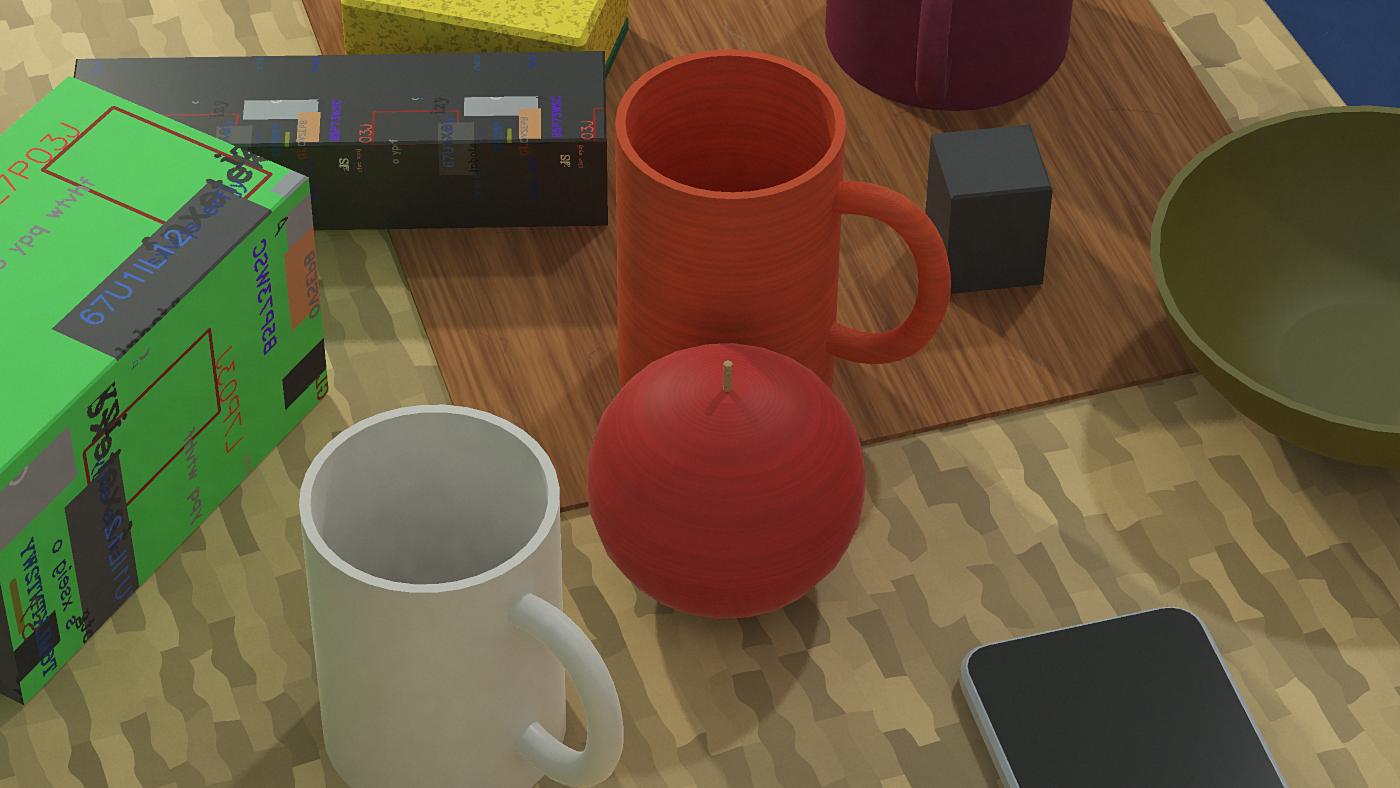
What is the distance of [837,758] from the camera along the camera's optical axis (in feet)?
3.34

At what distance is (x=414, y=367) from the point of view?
1.13 metres

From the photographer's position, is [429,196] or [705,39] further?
[705,39]

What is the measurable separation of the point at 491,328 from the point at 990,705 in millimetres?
223

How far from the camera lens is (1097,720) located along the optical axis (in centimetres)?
101.9

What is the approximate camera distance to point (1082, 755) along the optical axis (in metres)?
1.01

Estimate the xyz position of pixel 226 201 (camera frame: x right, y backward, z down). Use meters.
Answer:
(-0.141, -1.050, -0.057)

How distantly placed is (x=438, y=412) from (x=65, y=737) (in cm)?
15.1

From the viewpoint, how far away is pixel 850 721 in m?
1.03

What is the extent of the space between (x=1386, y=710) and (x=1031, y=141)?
22.7 centimetres

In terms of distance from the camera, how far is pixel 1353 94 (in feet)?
8.03

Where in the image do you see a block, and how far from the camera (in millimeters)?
(990, 206), 1129 millimeters

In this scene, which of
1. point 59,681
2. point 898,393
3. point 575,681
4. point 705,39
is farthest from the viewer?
point 705,39

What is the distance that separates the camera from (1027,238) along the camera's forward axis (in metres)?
1.14

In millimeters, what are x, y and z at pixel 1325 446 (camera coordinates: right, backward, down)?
(188, -1061, 16)

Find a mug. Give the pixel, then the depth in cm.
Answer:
(749, 239), 104.4 cm

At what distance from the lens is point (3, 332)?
1.01 m

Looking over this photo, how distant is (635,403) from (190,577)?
152 mm

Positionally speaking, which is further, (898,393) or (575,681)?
(898,393)
